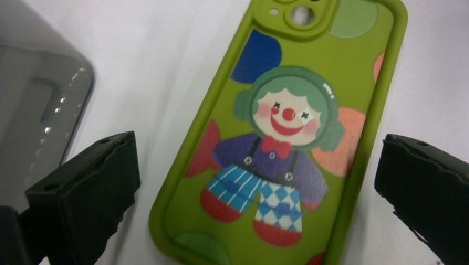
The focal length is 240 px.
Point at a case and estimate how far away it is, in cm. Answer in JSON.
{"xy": [254, 204], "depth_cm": 9.7}
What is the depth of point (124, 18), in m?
0.142
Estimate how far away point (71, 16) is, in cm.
14.5
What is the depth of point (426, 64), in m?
0.120
